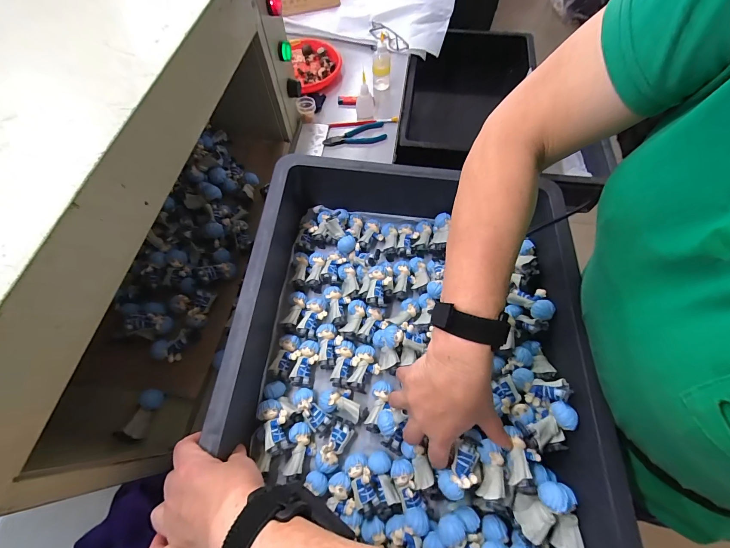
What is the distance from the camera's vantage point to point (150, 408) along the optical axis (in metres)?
0.402

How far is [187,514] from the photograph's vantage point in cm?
23.1

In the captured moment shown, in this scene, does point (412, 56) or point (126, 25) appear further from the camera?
point (412, 56)

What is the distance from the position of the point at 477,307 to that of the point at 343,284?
25.2 cm

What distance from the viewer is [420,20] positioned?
81.6 cm

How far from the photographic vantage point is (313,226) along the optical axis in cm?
50.6

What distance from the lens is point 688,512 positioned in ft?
1.049

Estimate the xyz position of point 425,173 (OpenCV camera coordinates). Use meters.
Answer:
(0.087, -0.146, 0.446)

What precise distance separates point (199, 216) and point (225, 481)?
16.58 inches

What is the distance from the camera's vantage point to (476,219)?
0.874ft

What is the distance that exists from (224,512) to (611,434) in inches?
13.71

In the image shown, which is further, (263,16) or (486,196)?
(263,16)

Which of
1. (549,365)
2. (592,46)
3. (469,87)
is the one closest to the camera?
(592,46)

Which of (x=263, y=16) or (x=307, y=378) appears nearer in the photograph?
(x=307, y=378)

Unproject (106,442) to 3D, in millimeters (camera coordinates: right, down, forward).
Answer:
(-313, 204, 374)

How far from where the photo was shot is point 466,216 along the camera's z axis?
0.276 m

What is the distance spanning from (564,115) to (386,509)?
421 mm

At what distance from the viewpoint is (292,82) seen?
593mm

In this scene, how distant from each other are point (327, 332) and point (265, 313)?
0.090m

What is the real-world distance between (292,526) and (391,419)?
190mm

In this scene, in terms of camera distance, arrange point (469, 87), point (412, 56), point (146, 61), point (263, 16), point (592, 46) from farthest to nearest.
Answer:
point (469, 87)
point (412, 56)
point (263, 16)
point (146, 61)
point (592, 46)

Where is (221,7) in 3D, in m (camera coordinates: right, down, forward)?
(-0.173, -0.321, 0.372)

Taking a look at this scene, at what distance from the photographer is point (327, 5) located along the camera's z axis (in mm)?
908
